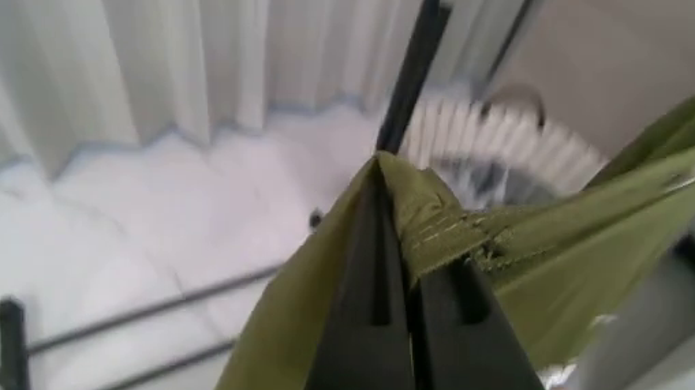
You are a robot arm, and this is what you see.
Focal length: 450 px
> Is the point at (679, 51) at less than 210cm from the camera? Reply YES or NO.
YES
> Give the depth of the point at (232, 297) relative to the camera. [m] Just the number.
1.059
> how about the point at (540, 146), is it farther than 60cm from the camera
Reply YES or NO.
YES
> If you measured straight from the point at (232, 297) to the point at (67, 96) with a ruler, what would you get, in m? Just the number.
0.663
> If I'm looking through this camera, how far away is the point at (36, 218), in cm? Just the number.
110.1
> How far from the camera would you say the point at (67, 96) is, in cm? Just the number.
112.5
